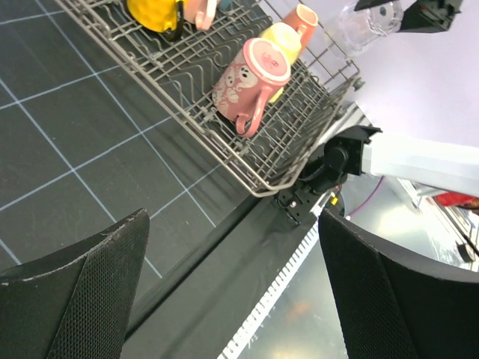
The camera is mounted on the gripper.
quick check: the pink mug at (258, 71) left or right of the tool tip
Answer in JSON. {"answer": "right"}
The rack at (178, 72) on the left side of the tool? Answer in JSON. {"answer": true}
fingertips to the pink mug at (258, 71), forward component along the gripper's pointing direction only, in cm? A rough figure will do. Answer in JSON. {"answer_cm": 31}
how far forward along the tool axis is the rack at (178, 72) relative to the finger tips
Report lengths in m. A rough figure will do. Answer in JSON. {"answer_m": 0.38}
